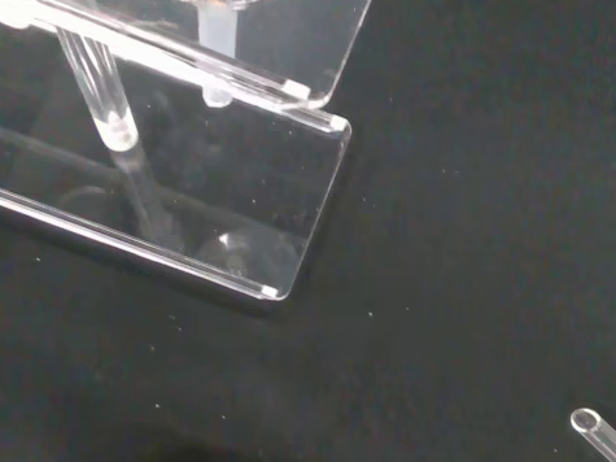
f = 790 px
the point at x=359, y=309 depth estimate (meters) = 0.355
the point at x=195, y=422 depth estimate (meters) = 0.335
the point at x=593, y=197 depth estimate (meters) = 0.379
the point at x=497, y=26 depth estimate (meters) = 0.408
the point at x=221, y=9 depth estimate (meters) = 0.202
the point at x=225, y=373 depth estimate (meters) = 0.343
